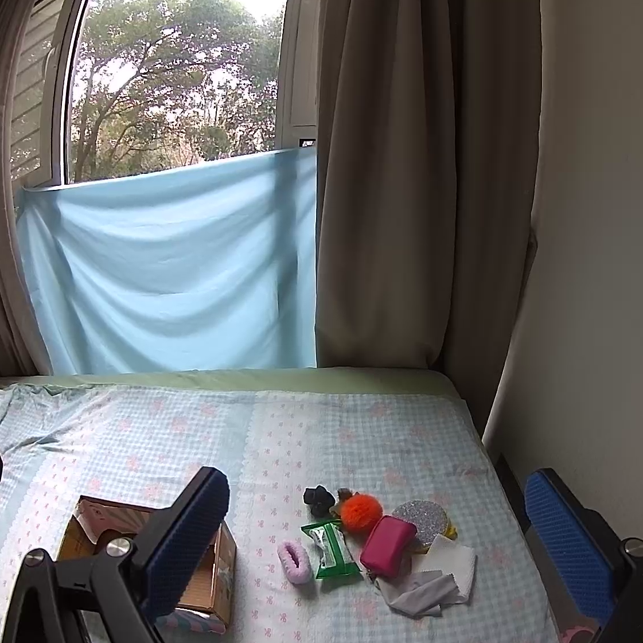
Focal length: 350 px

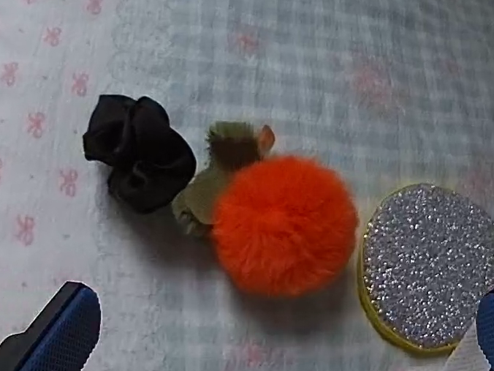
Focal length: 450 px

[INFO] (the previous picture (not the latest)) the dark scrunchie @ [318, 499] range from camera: 581 mm
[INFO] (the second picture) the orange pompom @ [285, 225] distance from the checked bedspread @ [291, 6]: 180 mm
